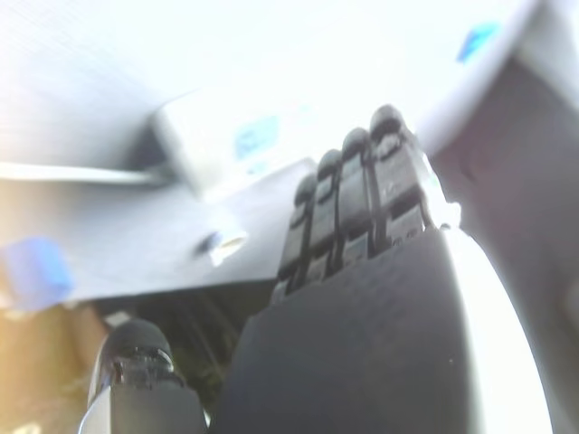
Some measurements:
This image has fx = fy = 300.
distance from camera to the spot at pixel <14, 61>? No need to be exact.
The camera's distance to the spot at pixel <14, 61> comes out to 4 inches.
what depth is the spot at pixel <95, 19> at
No need to be exact.
In this image, the depth of the spot at pixel <95, 19> is roughly 5 inches.
How far off is the spot at pixel <209, 88> from the spot at pixel <14, 61>? No need to be exact.
The segment joining the spot at pixel <14, 61> and the spot at pixel <209, 88> has a length of 4 inches.
I need to know which of the spot at pixel <52, 17> and the spot at pixel <209, 88> is farther from the camera.
Out of the spot at pixel <52, 17> and the spot at pixel <209, 88>, the one further from the camera is the spot at pixel <209, 88>.
Along the viewing direction, how far away is the spot at pixel <4, 258>? No need to be exact.
Measured from the camera, the spot at pixel <4, 258> is 7 inches away.
How far into the scene is the spot at pixel <14, 33>, counting from the camera? No need to be exact.
The distance between the lens and the spot at pixel <14, 33> is 4 inches.
I want to know how far the spot at pixel <35, 16> is from the camera. No need to be exact.
The camera's distance to the spot at pixel <35, 16> comes out to 4 inches.
